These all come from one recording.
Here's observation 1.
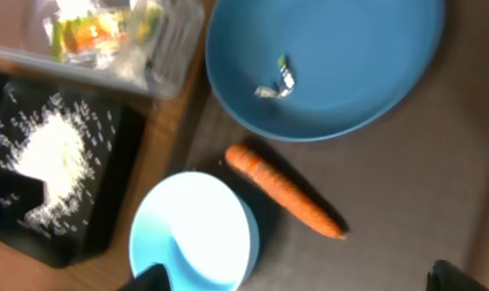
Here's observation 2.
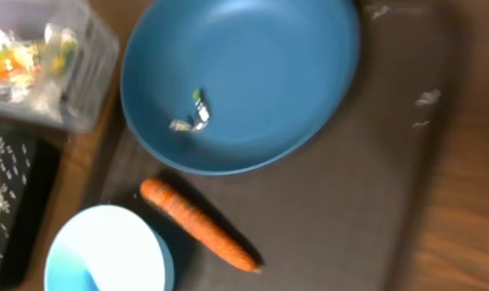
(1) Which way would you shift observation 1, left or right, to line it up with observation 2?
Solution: left
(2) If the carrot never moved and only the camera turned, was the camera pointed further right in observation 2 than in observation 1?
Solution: yes
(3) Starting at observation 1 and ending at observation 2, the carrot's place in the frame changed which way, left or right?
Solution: left
